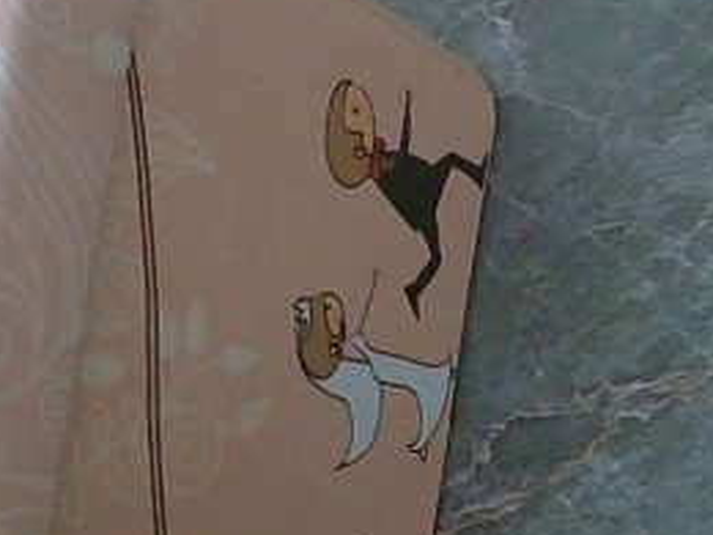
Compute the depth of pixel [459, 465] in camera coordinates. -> 15.4 centimeters
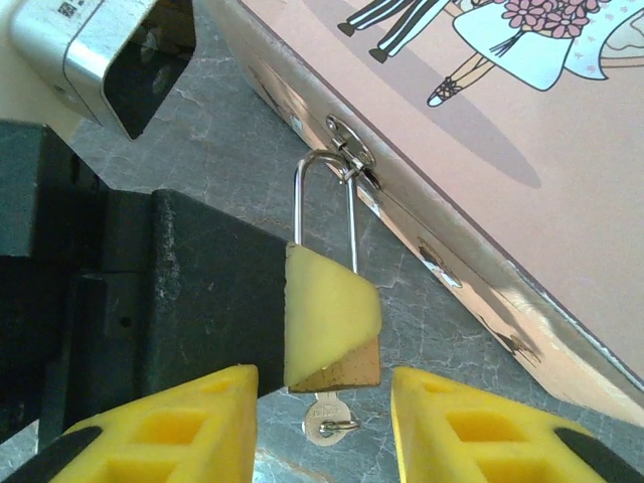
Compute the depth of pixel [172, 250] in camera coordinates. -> 9.2 centimeters
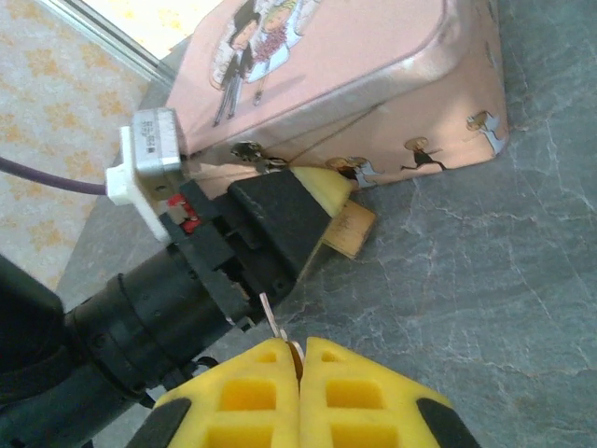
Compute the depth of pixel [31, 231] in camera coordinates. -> 63.3 centimeters
